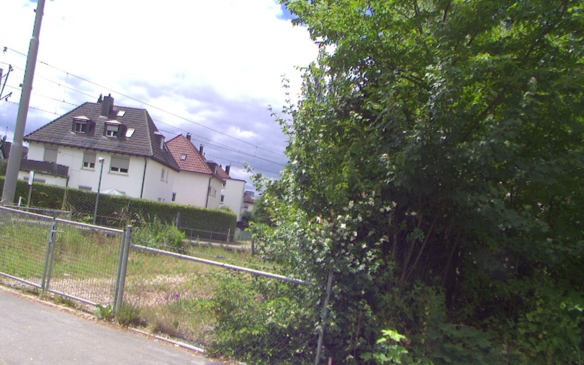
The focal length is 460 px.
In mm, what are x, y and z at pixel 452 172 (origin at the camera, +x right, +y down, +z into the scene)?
(1447, -78, 4469)

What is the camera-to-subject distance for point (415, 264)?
17.4 feet

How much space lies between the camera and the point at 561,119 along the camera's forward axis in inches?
190

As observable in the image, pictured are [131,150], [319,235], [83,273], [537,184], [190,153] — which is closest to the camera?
[537,184]

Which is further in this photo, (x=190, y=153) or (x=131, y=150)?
(x=190, y=153)

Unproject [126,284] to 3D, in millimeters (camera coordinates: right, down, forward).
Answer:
(-3056, 1804, 8121)

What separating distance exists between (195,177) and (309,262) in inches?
2019

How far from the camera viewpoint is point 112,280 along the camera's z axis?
8309 mm

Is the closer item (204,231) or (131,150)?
(204,231)

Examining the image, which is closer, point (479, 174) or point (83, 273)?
point (479, 174)

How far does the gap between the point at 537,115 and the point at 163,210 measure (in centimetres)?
2938

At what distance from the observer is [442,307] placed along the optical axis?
14.6 feet

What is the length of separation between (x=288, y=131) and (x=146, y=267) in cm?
676

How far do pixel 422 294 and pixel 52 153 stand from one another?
41.8 m

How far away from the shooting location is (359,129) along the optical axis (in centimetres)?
519

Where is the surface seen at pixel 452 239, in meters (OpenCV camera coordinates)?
(1.89, 0.66, 5.73)

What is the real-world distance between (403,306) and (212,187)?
5436cm

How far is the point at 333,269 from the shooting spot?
174 inches

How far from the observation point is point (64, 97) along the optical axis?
693 inches

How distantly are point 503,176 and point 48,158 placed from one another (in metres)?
42.0

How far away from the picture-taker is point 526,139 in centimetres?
495

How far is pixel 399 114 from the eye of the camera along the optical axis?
4374mm

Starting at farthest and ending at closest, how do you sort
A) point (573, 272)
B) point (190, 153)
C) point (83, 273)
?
point (190, 153), point (83, 273), point (573, 272)
